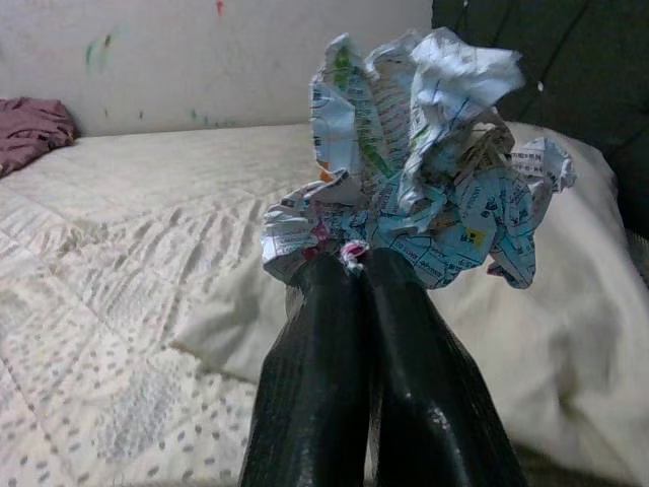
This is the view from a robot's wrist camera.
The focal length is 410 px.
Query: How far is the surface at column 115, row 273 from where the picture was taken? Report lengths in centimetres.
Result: 59.6
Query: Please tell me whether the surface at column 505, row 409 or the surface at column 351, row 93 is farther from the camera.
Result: surface at column 505, row 409
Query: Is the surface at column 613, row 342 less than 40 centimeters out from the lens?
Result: yep
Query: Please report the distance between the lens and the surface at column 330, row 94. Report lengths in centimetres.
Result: 11.4
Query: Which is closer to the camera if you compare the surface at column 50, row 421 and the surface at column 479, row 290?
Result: surface at column 479, row 290
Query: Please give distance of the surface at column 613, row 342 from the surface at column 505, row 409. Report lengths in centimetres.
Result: 7.4
